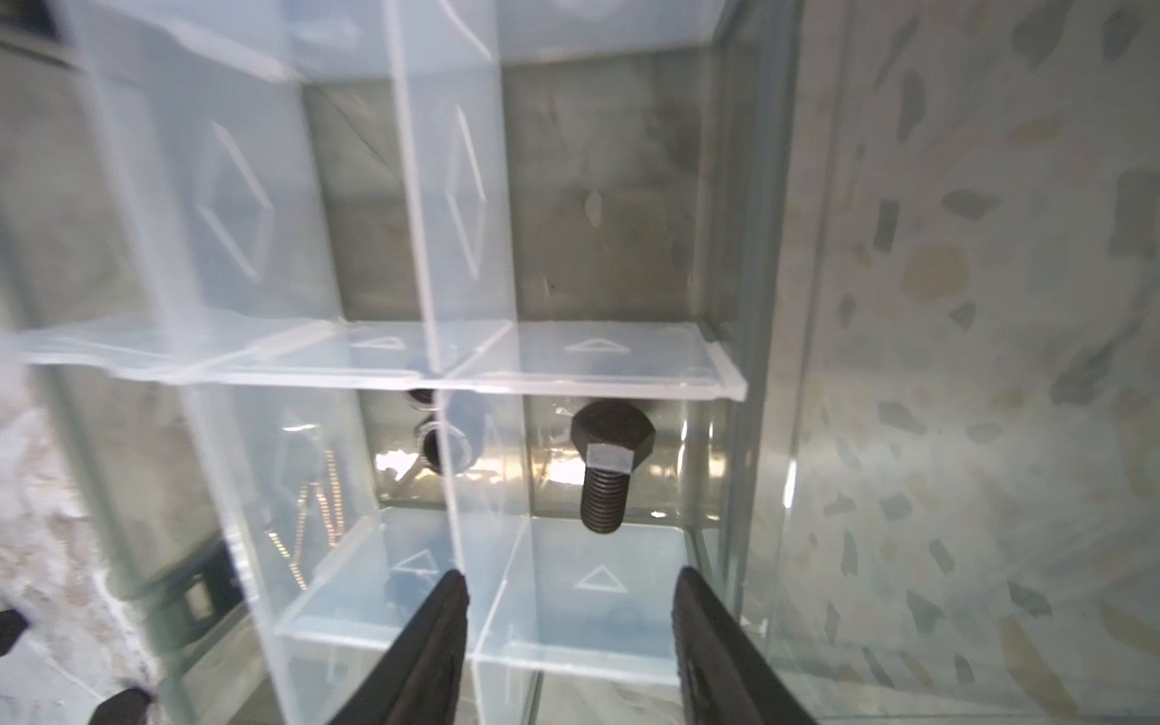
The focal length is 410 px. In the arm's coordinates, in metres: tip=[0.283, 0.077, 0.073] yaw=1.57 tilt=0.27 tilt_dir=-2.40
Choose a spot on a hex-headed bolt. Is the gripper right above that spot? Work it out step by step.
Hex-headed bolt: pixel (614, 434)
Spot straight below the gripper: (592, 486)
Offset right in the picture ≈ 0.007 m
Offset up in the picture ≈ 0.016 m
Picture right, in the arm's axes = (cos(yaw), sin(yaw)) = (cos(1.57), sin(1.57)) = (0.001, 1.000)
Picture up, in the arm's axes = (-sin(yaw), cos(yaw)) = (-1.000, 0.001)
Move = offset right × picture right + offset up × picture up = 0.007 × (0.001, 1.000) + 0.016 × (-1.000, 0.001) = (-0.016, 0.007) m
New position = tip + move = (0.283, 0.077) + (-0.016, 0.007) = (0.267, 0.084) m
Length of the move = √((-0.016)² + 0.007²) = 0.017 m
Lined up (within 0.02 m)? 0.017 < 0.02, so yes
